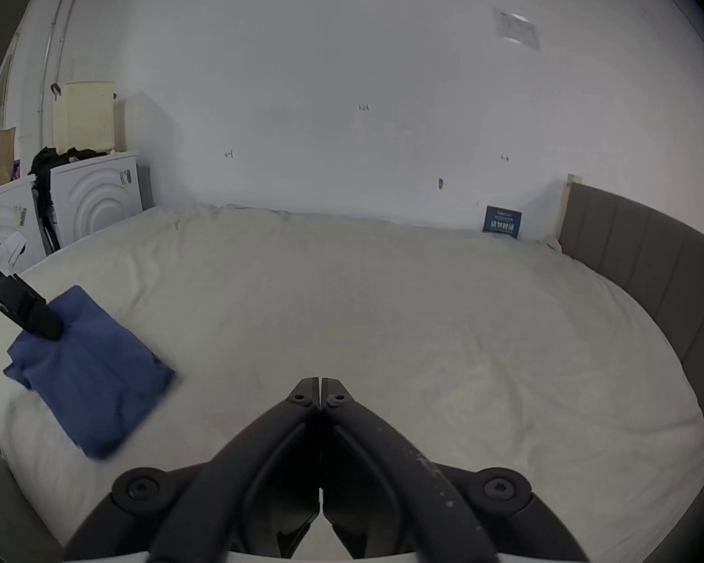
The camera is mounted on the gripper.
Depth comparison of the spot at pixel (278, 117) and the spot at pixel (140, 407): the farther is the spot at pixel (278, 117).
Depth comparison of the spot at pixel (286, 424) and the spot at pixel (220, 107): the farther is the spot at pixel (220, 107).
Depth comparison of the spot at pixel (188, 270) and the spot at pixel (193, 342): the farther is the spot at pixel (188, 270).
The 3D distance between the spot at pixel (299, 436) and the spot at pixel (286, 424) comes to 6 millimeters.
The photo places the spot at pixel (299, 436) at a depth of 72 millimeters.
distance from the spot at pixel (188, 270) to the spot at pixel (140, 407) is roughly 367 millimeters
